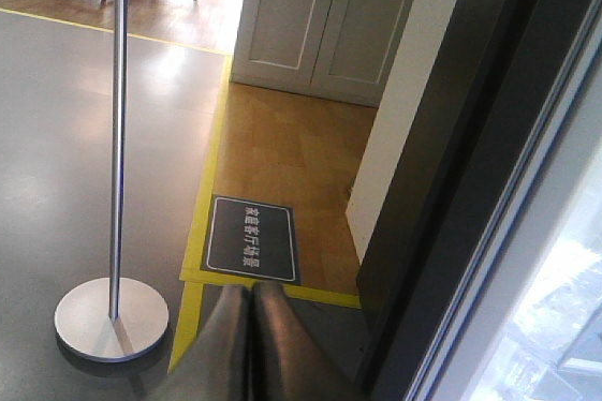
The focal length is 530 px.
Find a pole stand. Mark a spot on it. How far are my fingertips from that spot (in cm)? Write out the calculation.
Where the fingertips would meet: pixel (248, 304), depth ≈ 12.0 cm
Pole stand: pixel (87, 331), depth ≈ 128.6 cm
Ahead = object depth - fingertip depth = 128.6 - 12.0 = 116.6 cm
Right of the fingertips ≈ -38.4 cm
Down from the fingertips ≈ 35.4 cm
Total distance = √(ahead² + right² + down²) = √(116.6² + (-38.4)² + 35.4²) = 127.8 cm
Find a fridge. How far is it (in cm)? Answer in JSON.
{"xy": [481, 280], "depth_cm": 47.9}
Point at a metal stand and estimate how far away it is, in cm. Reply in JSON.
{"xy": [121, 333], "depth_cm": 129.6}
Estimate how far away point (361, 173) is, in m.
1.93
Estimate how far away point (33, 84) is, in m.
2.69
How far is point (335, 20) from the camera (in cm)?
315.0
